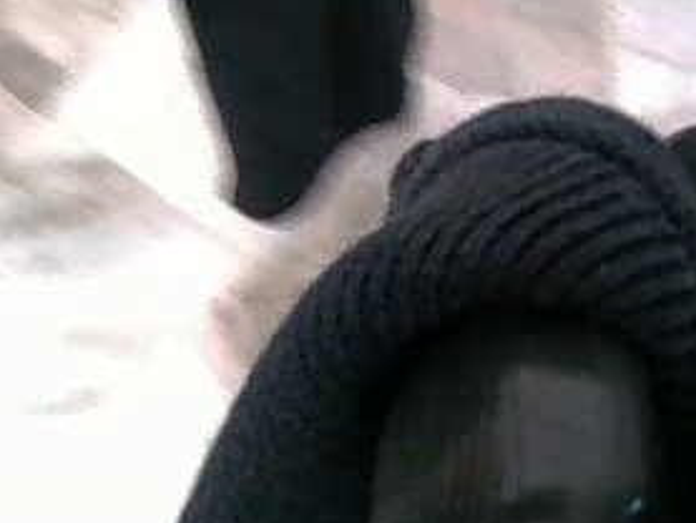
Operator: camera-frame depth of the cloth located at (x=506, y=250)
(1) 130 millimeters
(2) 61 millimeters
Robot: 2
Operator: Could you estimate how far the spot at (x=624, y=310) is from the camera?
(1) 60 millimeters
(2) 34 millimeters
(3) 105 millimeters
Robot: 1
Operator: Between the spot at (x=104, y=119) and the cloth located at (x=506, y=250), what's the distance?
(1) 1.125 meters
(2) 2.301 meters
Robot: 1
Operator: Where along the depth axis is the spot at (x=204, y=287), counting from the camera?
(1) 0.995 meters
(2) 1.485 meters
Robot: 1
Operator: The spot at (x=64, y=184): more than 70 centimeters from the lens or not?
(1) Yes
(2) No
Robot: 1
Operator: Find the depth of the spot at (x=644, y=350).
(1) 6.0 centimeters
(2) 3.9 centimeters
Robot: 1
